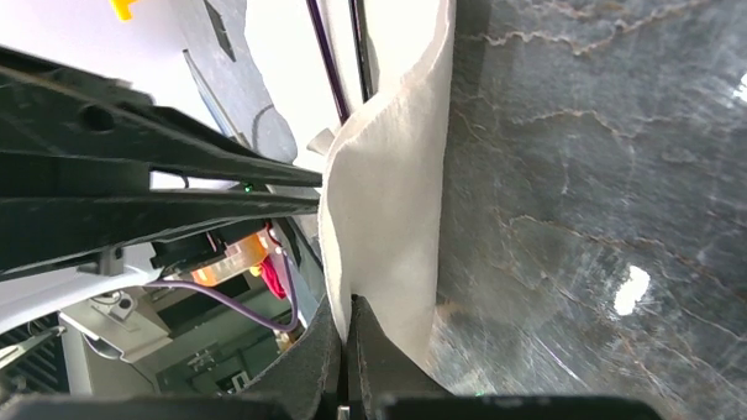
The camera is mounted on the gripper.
Does the extended centerline of the gripper come within 24 millimeters of the utensil handles at x=321, y=32?
Options: Yes | No
Answer: No
The utensil handles at x=321, y=32 — depth?
Options: 21 millimeters | 165 millimeters | 42 millimeters | 83 millimeters
Answer: 165 millimeters
